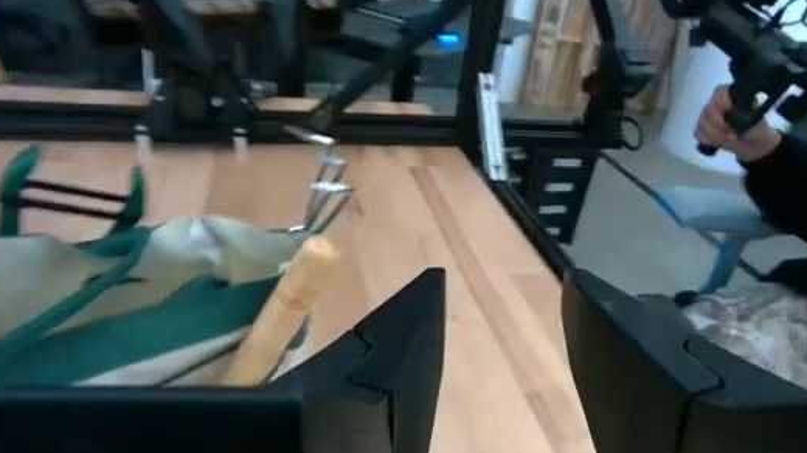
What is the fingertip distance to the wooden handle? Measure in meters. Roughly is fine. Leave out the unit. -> 0.13
